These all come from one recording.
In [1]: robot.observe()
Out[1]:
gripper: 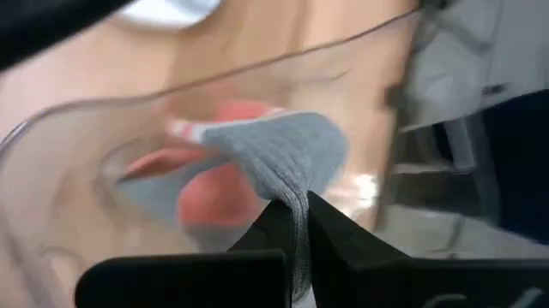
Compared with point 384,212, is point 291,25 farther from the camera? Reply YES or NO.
NO
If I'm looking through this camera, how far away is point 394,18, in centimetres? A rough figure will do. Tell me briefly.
Point 394,18 appears at a camera distance of 32 cm.
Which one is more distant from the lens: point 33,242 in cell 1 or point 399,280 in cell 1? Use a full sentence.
When point 33,242 in cell 1 and point 399,280 in cell 1 are compared by camera distance, the farther is point 33,242 in cell 1.
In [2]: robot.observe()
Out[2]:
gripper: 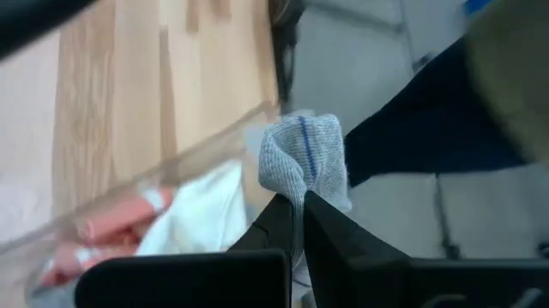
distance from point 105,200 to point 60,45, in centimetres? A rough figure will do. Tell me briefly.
Going straight from point 105,200 to point 60,45 covers 16 cm.
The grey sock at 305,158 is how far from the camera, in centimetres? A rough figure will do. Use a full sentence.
The camera sees the grey sock at 305,158 at a depth of 12 cm.
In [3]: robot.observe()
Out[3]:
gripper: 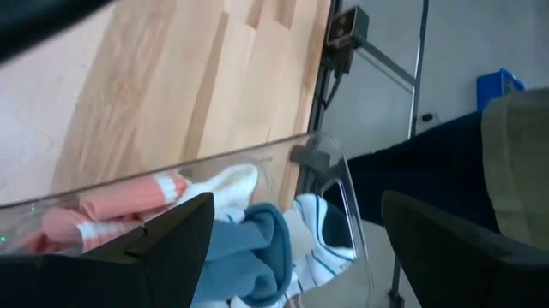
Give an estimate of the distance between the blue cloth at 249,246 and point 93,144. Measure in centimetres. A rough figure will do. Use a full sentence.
The direct distance between the blue cloth at 249,246 and point 93,144 works out to 16 cm.
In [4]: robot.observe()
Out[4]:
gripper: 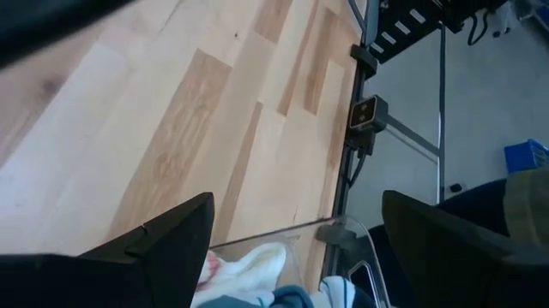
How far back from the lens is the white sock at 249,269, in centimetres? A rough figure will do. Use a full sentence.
From the viewpoint of this photo, the white sock at 249,269 is 23 cm away.
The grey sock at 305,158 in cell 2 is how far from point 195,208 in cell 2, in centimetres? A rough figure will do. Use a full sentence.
Going straight from point 195,208 in cell 2 to the grey sock at 305,158 in cell 2 covers 14 cm.
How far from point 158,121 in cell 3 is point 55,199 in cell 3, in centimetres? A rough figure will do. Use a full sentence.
In the real scene, point 55,199 in cell 3 and point 158,121 in cell 3 are separated by 10 cm, point to point.
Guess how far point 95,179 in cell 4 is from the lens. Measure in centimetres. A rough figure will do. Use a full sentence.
Looking through the camera, point 95,179 in cell 4 is about 24 cm away.
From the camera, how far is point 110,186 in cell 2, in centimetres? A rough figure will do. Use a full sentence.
The z-distance from the camera to point 110,186 in cell 2 is 26 cm.
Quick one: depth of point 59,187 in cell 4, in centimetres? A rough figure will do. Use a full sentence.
From the lens, point 59,187 in cell 4 is about 23 cm away.
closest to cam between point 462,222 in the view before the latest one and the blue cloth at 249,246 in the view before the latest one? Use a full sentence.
Of point 462,222 in the view before the latest one and the blue cloth at 249,246 in the view before the latest one, the one in front from the camera's view is point 462,222 in the view before the latest one.
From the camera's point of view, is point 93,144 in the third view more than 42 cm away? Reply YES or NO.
NO
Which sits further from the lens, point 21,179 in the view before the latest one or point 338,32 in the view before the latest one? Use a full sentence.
Given point 338,32 in the view before the latest one and point 21,179 in the view before the latest one, the farther one from the lens is point 338,32 in the view before the latest one.
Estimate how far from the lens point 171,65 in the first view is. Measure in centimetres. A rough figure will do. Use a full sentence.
The camera sees point 171,65 in the first view at a depth of 21 cm.
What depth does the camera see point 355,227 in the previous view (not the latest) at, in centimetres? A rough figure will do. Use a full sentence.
Point 355,227 in the previous view (not the latest) lies at roughly 25 cm from the camera.
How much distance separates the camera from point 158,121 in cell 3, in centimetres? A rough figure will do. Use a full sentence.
As far as I can tell, point 158,121 in cell 3 is 26 cm from the camera.
